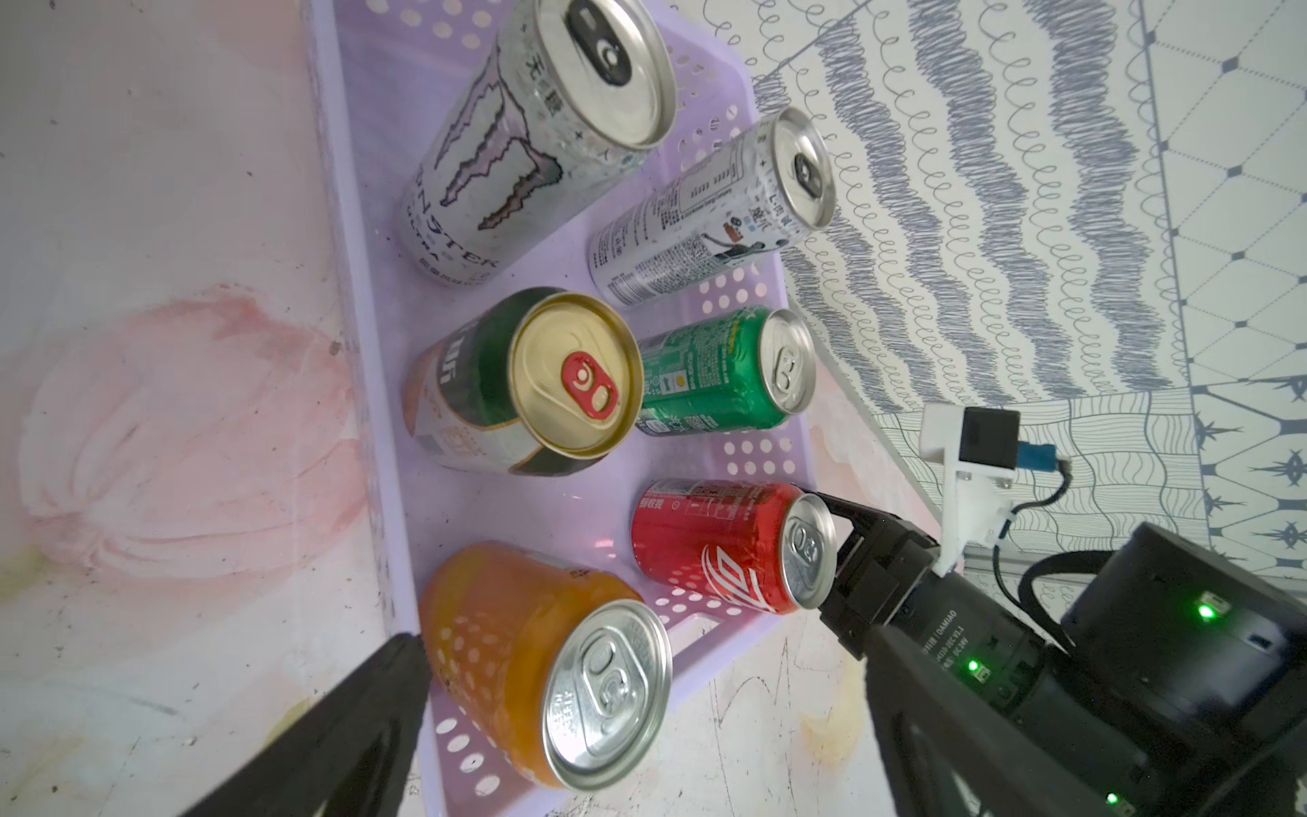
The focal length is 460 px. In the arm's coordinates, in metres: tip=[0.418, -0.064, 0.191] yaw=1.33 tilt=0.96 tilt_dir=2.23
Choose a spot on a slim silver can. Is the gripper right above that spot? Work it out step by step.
Slim silver can: pixel (560, 117)
Spot straight below the gripper: (410, 576)
Gap right in the image ≈ -0.013 m (measured parallel to the ground, though from here the point appears right of the landing spot)
Gap up in the image ≈ 0.132 m
Image right, in the arm's axes = (cos(yaw), sin(yaw)) = (cos(1.33), sin(1.33)) = (0.238, 0.971)
Image up, in the arm's axes = (-sin(yaw), cos(yaw)) = (-0.971, 0.238)
Move = gap right × image right + gap up × image up = -0.013 × (0.238, 0.971) + 0.132 × (-0.971, 0.238) = (-0.131, 0.019) m
Target = tip + move = (0.418, -0.064) + (-0.131, 0.019) = (0.287, -0.045) m
Distance to move = √((-0.131)² + 0.019²) = 0.132 m
Lined up (within 0.02 m)? 0.132 ≥ 0.02, so no
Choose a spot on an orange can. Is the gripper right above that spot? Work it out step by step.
Orange can: pixel (546, 642)
Spot straight below the gripper: (410, 576)
Gap right in the image ≈ 0.015 m
Gap up in the image ≈ -0.012 m
Image right, in the arm's axes = (cos(yaw), sin(yaw)) = (cos(1.33), sin(1.33)) = (0.238, 0.971)
Image up, in the arm's axes = (-sin(yaw), cos(yaw)) = (-0.971, 0.238)
Move = gap right × image right + gap up × image up = 0.015 × (0.238, 0.971) + (-0.012) × (-0.971, 0.238) = (0.015, 0.012) m
Target = tip + move = (0.418, -0.064) + (0.015, 0.012) = (0.433, -0.052) m
Distance to move = √(0.015² + 0.012²) = 0.019 m
Lined up (within 0.02 m)? 0.019 < 0.02, so yes
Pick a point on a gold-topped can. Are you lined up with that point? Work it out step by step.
Gold-topped can: pixel (524, 393)
Spot straight below the gripper: (410, 576)
Gap right in the image ≈ -0.004 m
Gap up in the image ≈ 0.063 m
Image right, in the arm's axes = (cos(yaw), sin(yaw)) = (cos(1.33), sin(1.33)) = (0.238, 0.971)
Image up, in the arm's axes = (-sin(yaw), cos(yaw)) = (-0.971, 0.238)
Move = gap right × image right + gap up × image up = -0.004 × (0.238, 0.971) + 0.063 × (-0.971, 0.238) = (-0.062, 0.011) m
Target = tip + move = (0.418, -0.064) + (-0.062, 0.011) = (0.356, -0.053) m
Distance to move = √((-0.062)² + 0.011²) = 0.063 m
Lined up (within 0.02 m)? 0.063 ≥ 0.02, so no
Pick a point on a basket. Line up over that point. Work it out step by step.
Basket: pixel (397, 55)
Spot straight below the gripper: (410, 576)
Gap right in the image ≈ -0.036 m
Gap up in the image ≈ 0.249 m
Image right, in the arm's axes = (cos(yaw), sin(yaw)) = (cos(1.33), sin(1.33)) = (0.238, 0.971)
Image up, in the arm's axes = (-sin(yaw), cos(yaw)) = (-0.971, 0.238)
Move = gap right × image right + gap up × image up = -0.036 × (0.238, 0.971) + 0.249 × (-0.971, 0.238) = (-0.250, 0.024) m
Target = tip + move = (0.418, -0.064) + (-0.250, 0.024) = (0.168, -0.040) m
Distance to move = √((-0.250)² + 0.024²) = 0.251 m
Lined up before the move (within 0.02 m)? 0.251 ≥ 0.02, so no
